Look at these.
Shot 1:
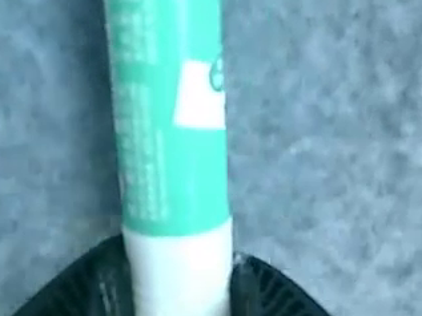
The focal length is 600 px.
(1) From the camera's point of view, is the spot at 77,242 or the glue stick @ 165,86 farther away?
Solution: the spot at 77,242
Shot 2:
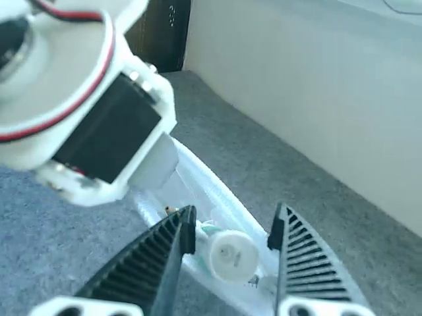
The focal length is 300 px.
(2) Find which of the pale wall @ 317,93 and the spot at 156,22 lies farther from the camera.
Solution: the spot at 156,22
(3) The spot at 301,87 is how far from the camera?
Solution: 0.556 metres
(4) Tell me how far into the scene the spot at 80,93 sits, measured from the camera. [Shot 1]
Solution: 0.119 metres
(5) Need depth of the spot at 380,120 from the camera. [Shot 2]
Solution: 0.470 metres
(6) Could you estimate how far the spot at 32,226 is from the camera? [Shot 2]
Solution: 0.337 metres
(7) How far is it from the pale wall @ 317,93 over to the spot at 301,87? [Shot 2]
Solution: 0.033 metres
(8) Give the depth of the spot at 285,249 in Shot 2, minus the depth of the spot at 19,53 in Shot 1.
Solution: -0.020 metres
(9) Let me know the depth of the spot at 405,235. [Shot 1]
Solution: 0.131 metres
